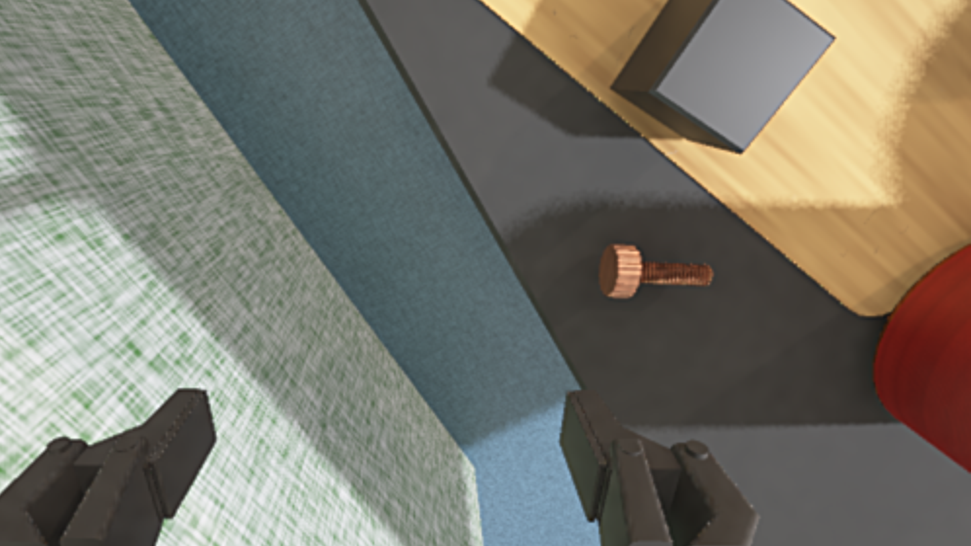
> From the wrist camera view, is the bolt on the gripper's left side? Yes or no?
No
> From the wrist camera view, is the block on the gripper's left side? Yes or no?
No
> From the wrist camera view, is the spot at column 621, row 197 on the gripper's left side? Yes or no?
No
> From the wrist camera view, is the spot at column 648, row 377 on the gripper's left side? Yes or no?
No
> Check the wrist cam and decide if the hand goes up or down to aim at the block.
up
